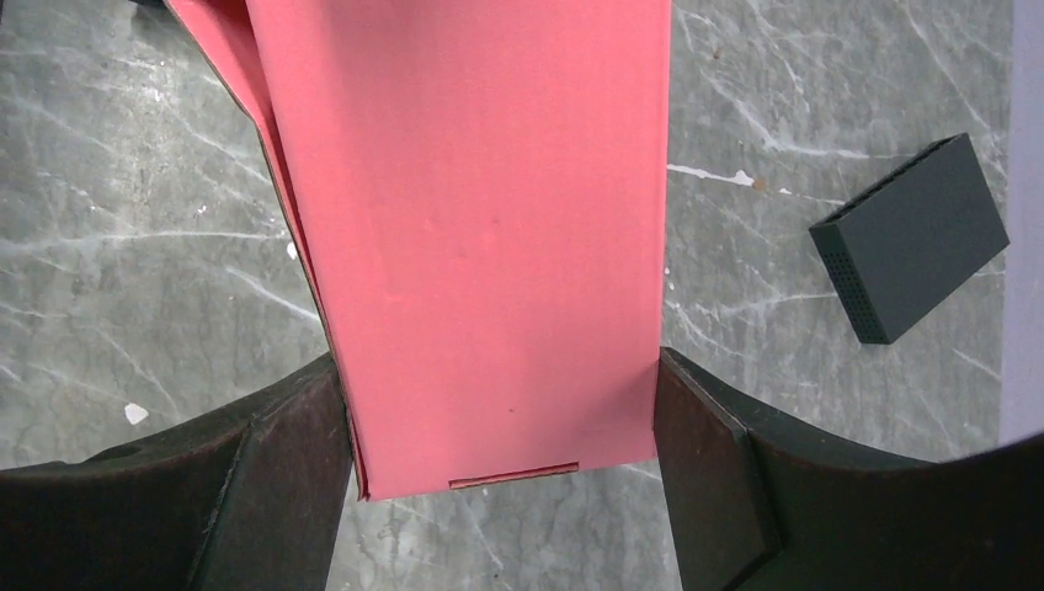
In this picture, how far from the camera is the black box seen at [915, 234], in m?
0.395

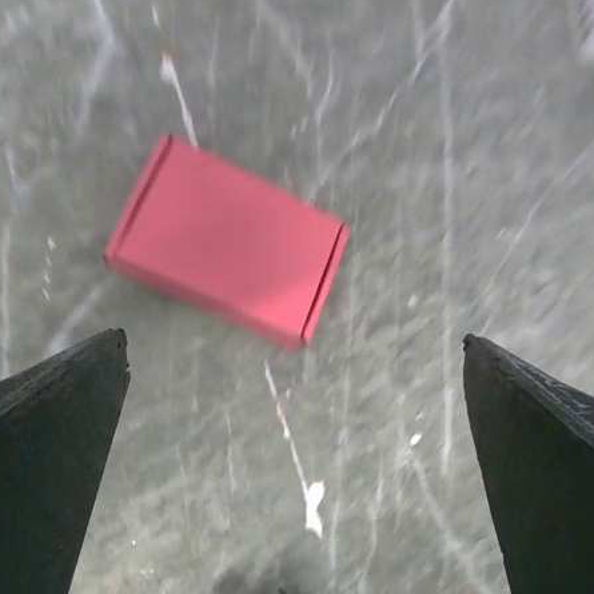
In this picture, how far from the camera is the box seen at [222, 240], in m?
0.344

